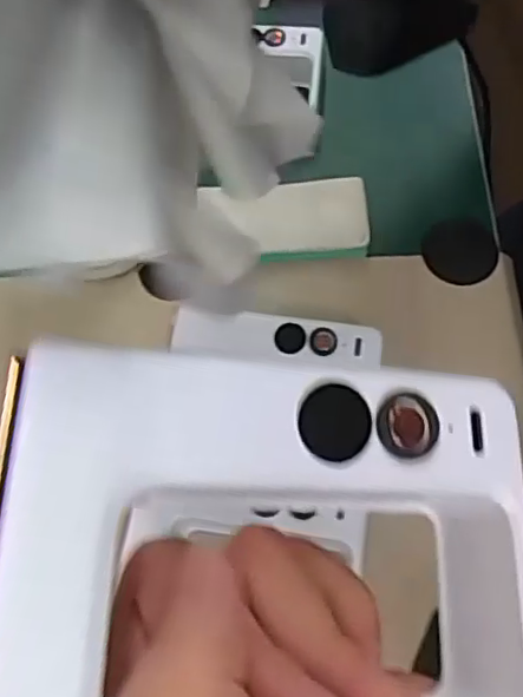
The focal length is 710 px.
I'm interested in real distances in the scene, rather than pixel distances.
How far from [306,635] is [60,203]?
3.48 inches

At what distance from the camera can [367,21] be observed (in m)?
0.238

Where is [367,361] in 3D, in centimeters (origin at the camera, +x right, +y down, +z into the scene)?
(4.6, 0.4, 31.3)

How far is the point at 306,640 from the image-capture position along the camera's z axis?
0.138 m

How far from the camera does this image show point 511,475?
0.462 feet

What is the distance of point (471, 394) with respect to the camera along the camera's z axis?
0.143 metres

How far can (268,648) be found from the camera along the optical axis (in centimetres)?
13.2

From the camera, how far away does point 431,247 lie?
358 mm

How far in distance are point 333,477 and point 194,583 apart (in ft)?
0.093

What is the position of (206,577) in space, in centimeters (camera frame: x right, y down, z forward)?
(-0.9, 3.6, 12.6)

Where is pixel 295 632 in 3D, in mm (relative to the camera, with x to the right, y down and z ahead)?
(7, 50, 139)

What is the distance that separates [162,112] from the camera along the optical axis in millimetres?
108

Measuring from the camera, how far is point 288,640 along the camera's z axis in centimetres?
13.6

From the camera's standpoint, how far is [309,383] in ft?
0.432
